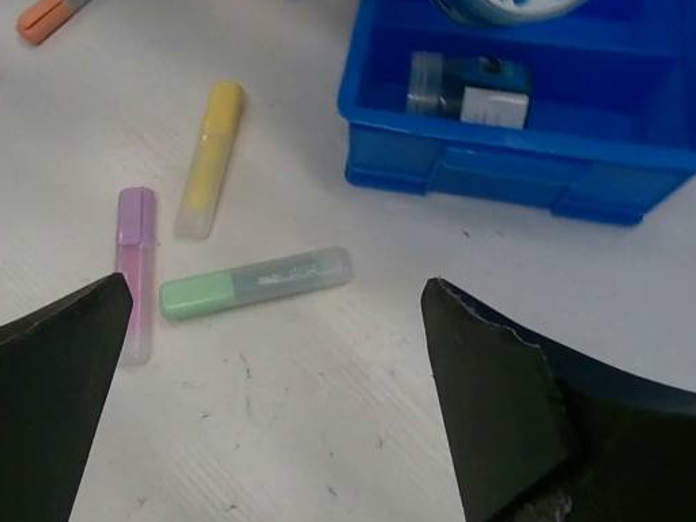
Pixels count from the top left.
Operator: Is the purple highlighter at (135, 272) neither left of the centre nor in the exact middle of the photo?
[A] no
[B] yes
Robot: [A]
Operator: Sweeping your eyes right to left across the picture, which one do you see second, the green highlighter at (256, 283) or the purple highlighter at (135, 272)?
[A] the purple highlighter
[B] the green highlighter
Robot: [A]
